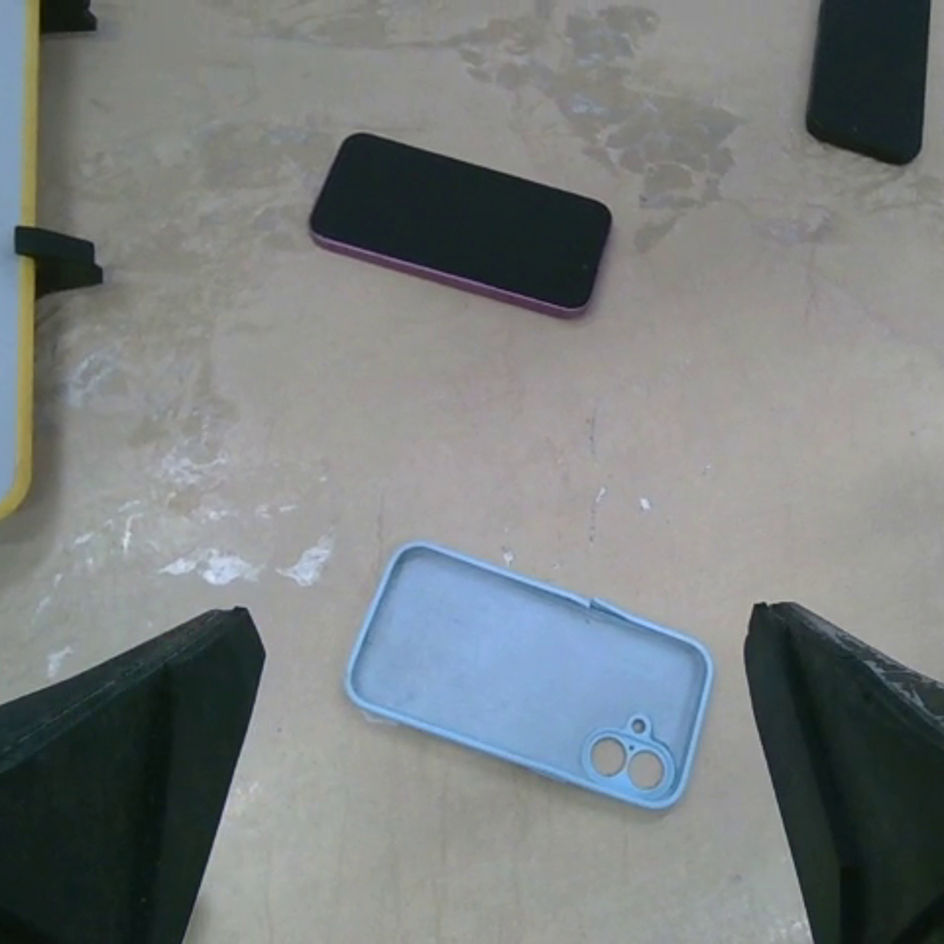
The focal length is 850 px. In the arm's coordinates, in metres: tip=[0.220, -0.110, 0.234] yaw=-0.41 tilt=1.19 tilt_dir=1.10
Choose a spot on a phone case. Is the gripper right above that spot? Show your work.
Phone case: pixel (504, 663)
Where the gripper would land: (454, 721)
Offset right in the picture ≈ 0.021 m
Offset up in the picture ≈ 0.024 m
Picture right, in the arm's axes = (cos(yaw), sin(yaw)) = (cos(-0.41), sin(-0.41)) = (0.917, -0.399)
Picture up, in the arm's axes = (-sin(yaw), cos(yaw)) = (0.399, 0.917)
Move = offset right × picture right + offset up × picture up = 0.021 × (0.917, -0.399) + 0.024 × (0.399, 0.917) = (0.029, 0.014) m
Target = tip + move = (0.220, -0.110) + (0.029, 0.014) = (0.249, -0.096) m
Distance to move = √(0.029² + 0.014²) = 0.032 m
Lined up (within 0.02 m)? 0.032 ≥ 0.02, so no
